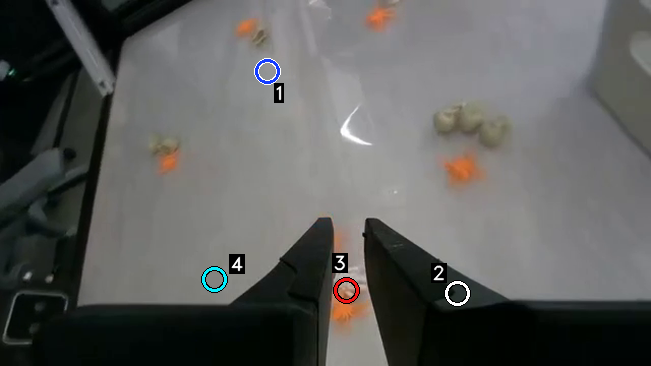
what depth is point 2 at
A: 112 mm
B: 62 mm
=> B
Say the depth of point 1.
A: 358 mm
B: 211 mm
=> A
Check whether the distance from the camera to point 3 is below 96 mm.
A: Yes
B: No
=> B
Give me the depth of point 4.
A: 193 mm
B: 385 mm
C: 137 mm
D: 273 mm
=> D
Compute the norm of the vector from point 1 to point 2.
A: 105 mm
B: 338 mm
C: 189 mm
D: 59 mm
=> B
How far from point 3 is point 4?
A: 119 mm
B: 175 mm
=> A
